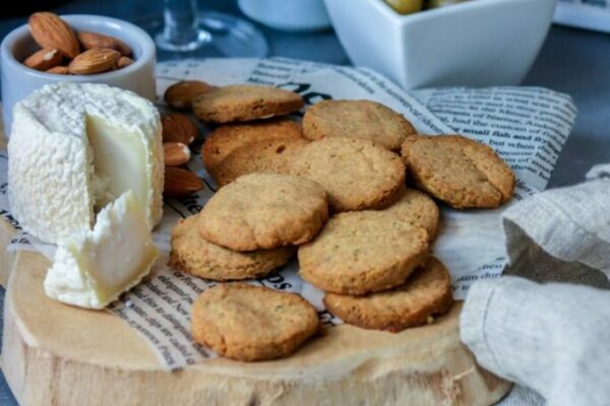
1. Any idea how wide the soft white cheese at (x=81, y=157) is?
6.6 cm
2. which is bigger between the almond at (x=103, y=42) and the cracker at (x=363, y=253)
the cracker
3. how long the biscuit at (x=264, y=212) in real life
4.8 cm
